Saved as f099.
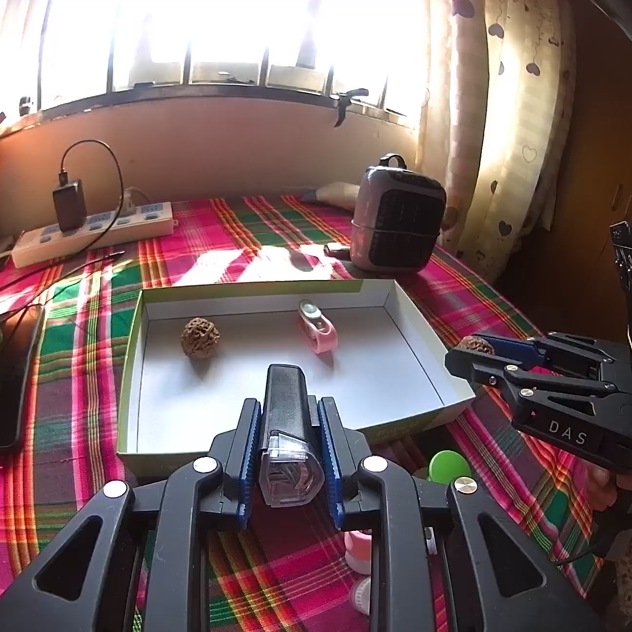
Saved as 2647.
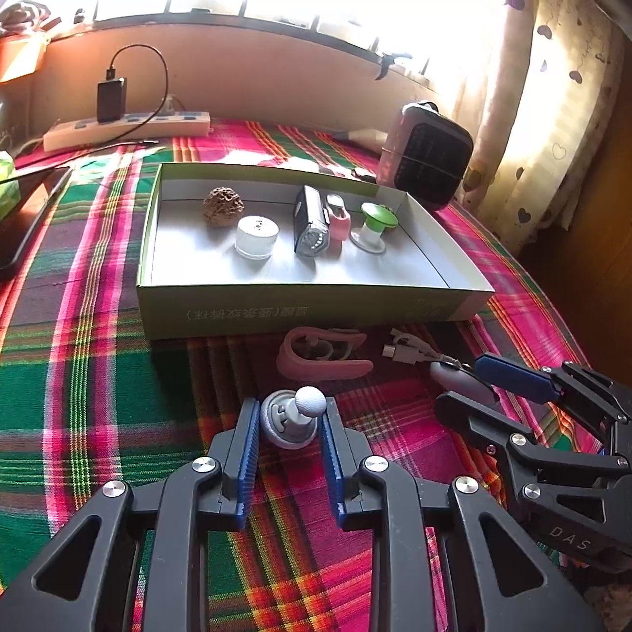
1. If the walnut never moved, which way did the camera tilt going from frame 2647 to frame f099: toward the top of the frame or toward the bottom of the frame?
toward the top of the frame
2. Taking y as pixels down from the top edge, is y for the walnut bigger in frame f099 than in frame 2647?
yes
